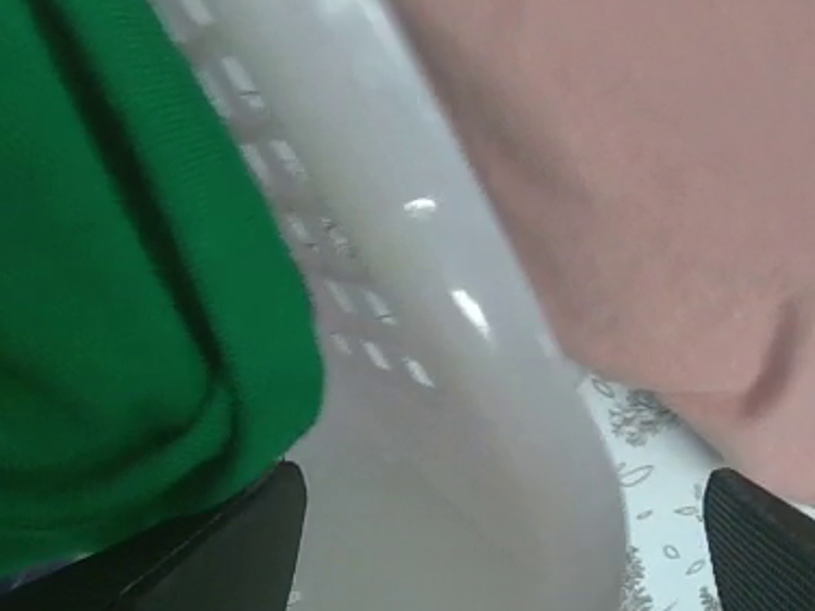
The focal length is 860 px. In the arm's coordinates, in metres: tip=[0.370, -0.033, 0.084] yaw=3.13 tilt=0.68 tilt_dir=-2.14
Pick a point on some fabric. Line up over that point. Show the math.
Fabric: at (74, 353)
Going straight down, the gripper lands at: (388, 375)
Offset right in the picture ≈ -0.061 m
Offset up in the picture ≈ 0.035 m
Picture right, in the arm's axes = (cos(yaw), sin(yaw)) = (cos(3.13), sin(3.13)) = (-1.000, 0.012)
Picture up, in the arm's axes = (-sin(yaw), cos(yaw)) = (-0.012, -1.000)
Move = offset right × picture right + offset up × picture up = -0.061 × (-1.000, 0.012) + 0.035 × (-0.012, -1.000) = (0.061, -0.036) m
Target = tip + move = (0.370, -0.033) + (0.061, -0.036) = (0.431, -0.069) m
Length of the move = √(0.061² + (-0.036)²) = 0.071 m
Lined up before moving (within 0.02 m)? 0.071 ≥ 0.02, so no
